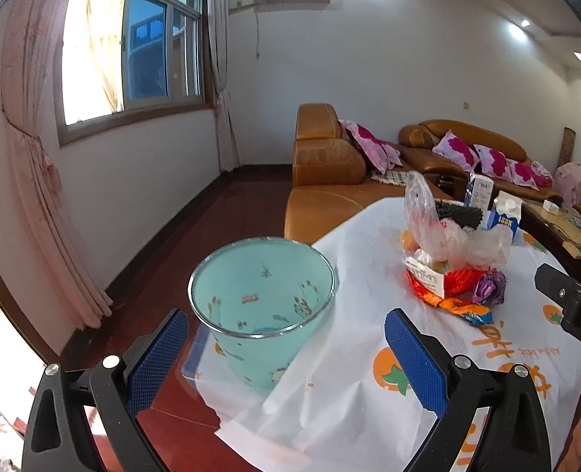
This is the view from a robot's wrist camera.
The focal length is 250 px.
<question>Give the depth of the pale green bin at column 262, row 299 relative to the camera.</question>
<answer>Approx. 0.51 m.</answer>
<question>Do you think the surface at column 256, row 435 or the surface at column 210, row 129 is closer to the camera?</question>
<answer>The surface at column 256, row 435.</answer>
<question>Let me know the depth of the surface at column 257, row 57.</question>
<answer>Approx. 2.20 m.</answer>
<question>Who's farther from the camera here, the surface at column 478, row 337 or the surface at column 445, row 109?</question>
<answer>The surface at column 445, row 109.</answer>
